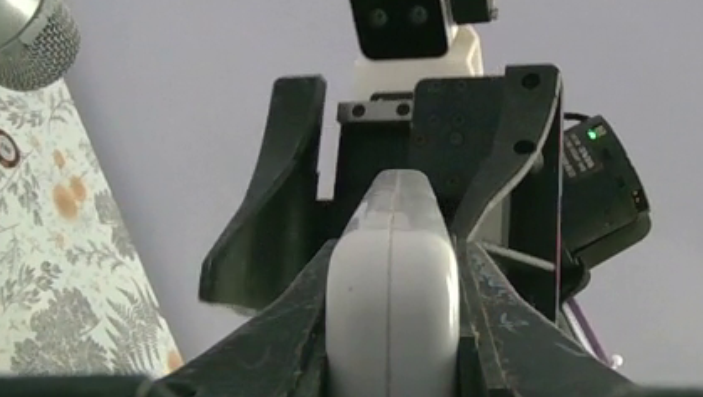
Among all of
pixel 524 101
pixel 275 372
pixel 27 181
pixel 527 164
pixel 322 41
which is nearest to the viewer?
pixel 275 372

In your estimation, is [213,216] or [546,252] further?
[213,216]

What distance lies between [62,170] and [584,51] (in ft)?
2.00

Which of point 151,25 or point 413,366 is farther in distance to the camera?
point 151,25

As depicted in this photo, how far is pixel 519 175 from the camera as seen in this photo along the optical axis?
231mm

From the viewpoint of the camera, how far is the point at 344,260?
0.297ft

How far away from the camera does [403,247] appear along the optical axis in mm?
90

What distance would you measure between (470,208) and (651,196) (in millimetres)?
712

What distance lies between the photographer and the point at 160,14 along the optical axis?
0.90 meters

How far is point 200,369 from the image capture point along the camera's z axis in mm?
82

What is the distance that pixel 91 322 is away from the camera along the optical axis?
752 millimetres

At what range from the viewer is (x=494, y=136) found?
26.8 cm

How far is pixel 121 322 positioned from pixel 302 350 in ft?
2.52

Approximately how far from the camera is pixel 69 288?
0.74 metres

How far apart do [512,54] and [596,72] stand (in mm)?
104

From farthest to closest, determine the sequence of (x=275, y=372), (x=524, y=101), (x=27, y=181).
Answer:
(x=27, y=181) > (x=524, y=101) > (x=275, y=372)

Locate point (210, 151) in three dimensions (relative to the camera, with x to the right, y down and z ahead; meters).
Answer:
(-0.171, -0.059, 0.912)

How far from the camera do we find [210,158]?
0.91 meters

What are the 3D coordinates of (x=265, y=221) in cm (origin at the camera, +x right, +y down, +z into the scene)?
(-2.7, 0.7, 24.2)

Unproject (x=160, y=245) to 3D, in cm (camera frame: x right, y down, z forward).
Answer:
(-23.5, 5.7, 93.0)

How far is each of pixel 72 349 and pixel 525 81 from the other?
22.74 inches

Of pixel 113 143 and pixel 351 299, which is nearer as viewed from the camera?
pixel 351 299

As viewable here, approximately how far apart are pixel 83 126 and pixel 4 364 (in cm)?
36.3
